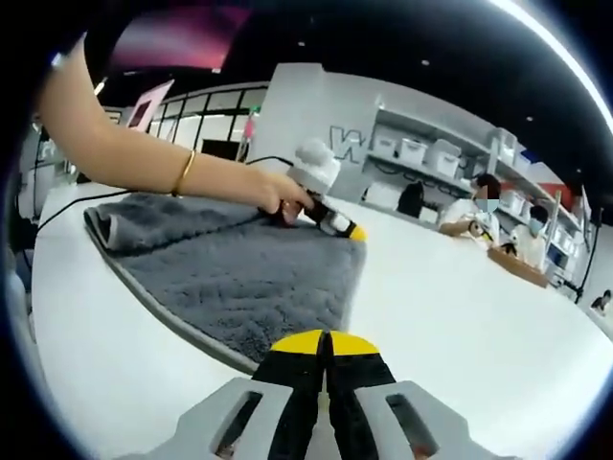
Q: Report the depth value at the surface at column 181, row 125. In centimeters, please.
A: 345.9 cm
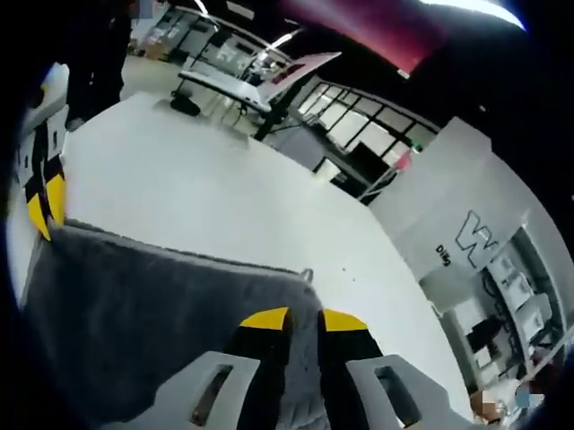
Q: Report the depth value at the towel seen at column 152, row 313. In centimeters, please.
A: 10.1 cm
